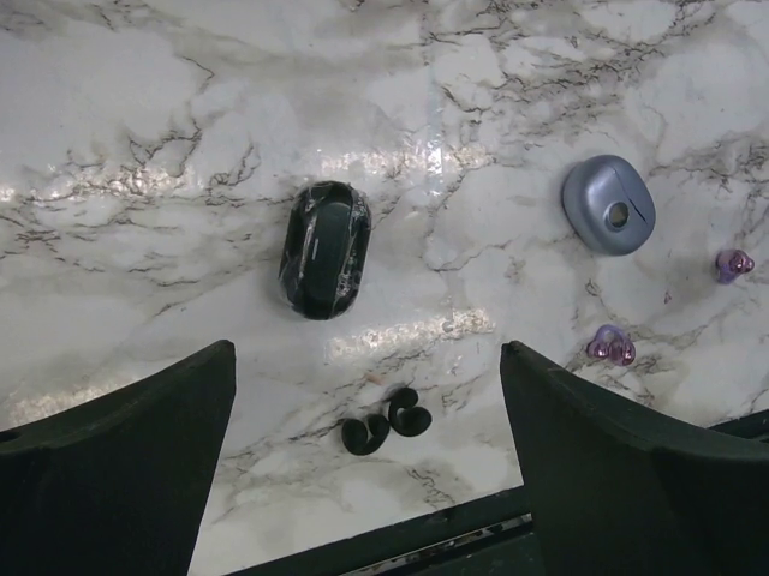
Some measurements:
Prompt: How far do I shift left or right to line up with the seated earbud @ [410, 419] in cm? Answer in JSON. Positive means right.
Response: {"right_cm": 1.9}

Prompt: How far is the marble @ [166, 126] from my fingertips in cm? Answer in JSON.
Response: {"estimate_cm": 14.5}

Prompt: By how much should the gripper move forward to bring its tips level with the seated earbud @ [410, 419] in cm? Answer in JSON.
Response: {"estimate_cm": 3.2}

